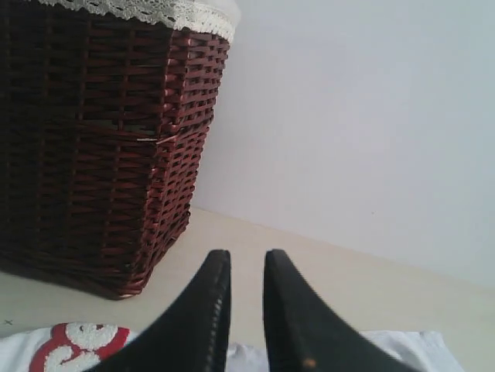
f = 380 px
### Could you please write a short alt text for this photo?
A dark reddish-brown wicker basket stands on a pale surface by a plain wall, with white and red fabric in front and dark gripper fingers in view.

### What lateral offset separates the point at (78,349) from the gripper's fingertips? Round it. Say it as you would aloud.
Left by six inches.

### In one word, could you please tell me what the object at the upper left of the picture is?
Basket

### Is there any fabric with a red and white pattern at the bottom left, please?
Yes, there is red and white patterned fabric at the bottom left.

